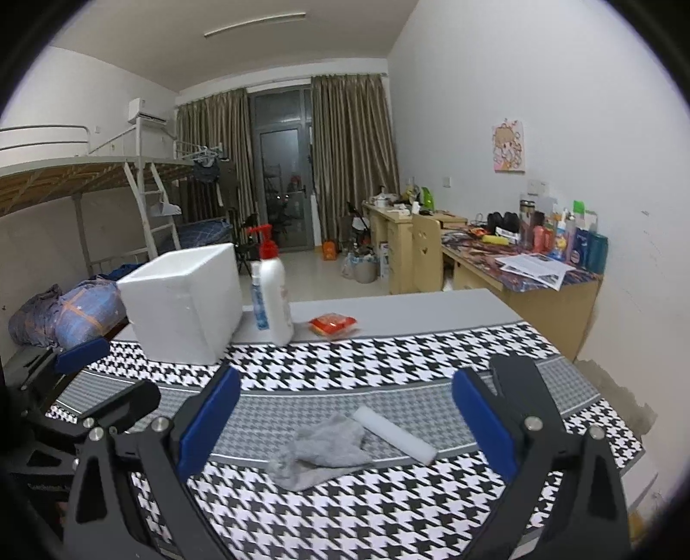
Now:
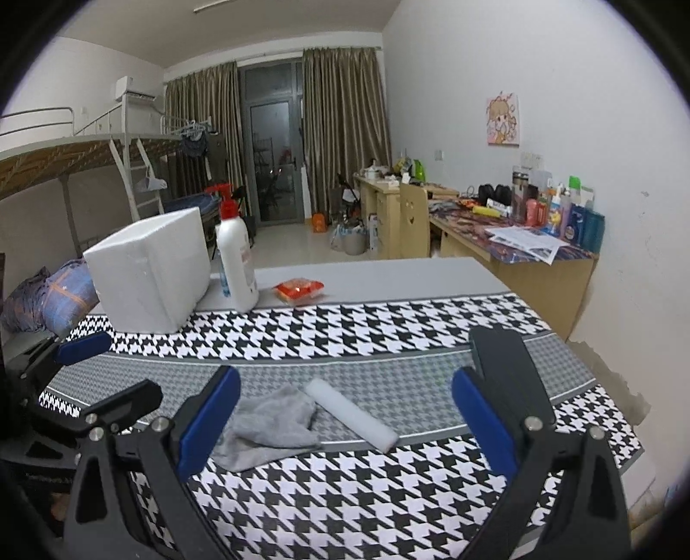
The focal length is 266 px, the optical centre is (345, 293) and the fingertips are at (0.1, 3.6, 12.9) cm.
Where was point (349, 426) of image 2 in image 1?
[394, 445]
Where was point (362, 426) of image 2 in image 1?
[406, 445]
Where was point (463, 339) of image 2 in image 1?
[484, 366]
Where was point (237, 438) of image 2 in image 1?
[298, 461]
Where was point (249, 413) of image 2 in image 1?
[307, 439]
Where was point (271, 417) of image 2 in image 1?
[328, 442]
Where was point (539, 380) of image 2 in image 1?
[550, 398]
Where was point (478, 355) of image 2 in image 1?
[498, 380]
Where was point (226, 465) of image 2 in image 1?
[287, 486]
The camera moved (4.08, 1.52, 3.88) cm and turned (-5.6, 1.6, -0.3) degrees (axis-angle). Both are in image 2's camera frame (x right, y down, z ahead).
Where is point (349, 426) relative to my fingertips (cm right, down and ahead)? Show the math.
In image 1: (394, 445)
Lens distortion: too large to triangulate
Estimated depth ≈ 21.7 cm
Right of the camera ≈ 0.3 cm
Down from the camera ≈ 12.0 cm
Offset = (right, down, depth) - fingertips = (0.3, 12.0, 21.7) - (0.1, 3.6, 12.9) = (0.2, 8.4, 8.8) cm
Between the fingers? no
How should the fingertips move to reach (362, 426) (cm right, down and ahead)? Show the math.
In image 1: (406, 445)
Lens distortion: too large to triangulate
Estimated depth ≈ 21.1 cm
Right of the camera ≈ 1.5 cm
Down from the camera ≈ 11.7 cm
Offset = (right, down, depth) - fingertips = (1.5, 11.7, 21.1) - (0.1, 3.6, 12.9) = (1.4, 8.1, 8.2) cm
Between the fingers? no
